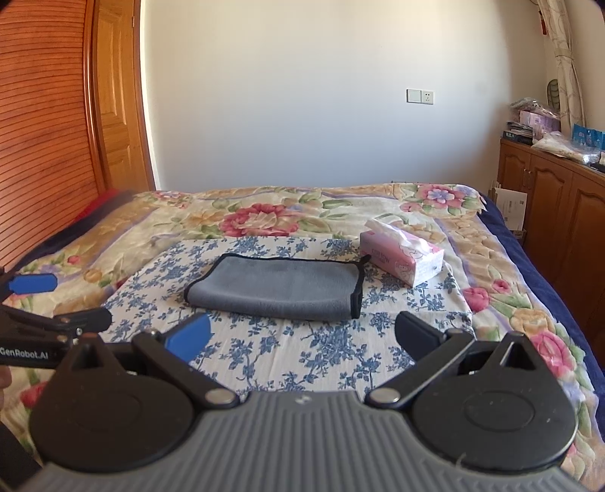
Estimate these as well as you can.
Compare point (449, 210) with the wooden door located at (114, 114): which one is closer to the camera? Point (449, 210)
Compare point (122, 147) with point (528, 300): which one is closer to the camera? Point (528, 300)
Compare point (196, 138) with point (338, 224): which one is closer to the camera? Point (338, 224)
